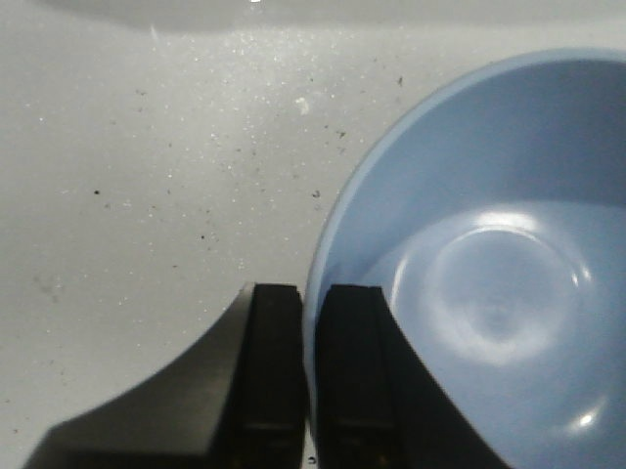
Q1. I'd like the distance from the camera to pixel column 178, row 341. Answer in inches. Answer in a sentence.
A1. The distance between the lens and pixel column 178, row 341 is 6.5 inches.

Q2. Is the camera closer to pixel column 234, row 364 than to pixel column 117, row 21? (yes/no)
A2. Yes

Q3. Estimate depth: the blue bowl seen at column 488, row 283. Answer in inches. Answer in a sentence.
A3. From where the picture was taken, the blue bowl seen at column 488, row 283 is about 6.4 inches away.

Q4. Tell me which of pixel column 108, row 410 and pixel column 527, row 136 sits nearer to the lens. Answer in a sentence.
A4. Of pixel column 527, row 136 and pixel column 108, row 410, the one nearer the lens is pixel column 108, row 410.

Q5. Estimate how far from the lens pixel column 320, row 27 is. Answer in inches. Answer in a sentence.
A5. In this image, the depth of pixel column 320, row 27 is roughly 6.9 inches.

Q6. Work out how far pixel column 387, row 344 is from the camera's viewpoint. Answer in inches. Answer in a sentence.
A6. The camera is separated from pixel column 387, row 344 by 3.6 inches.

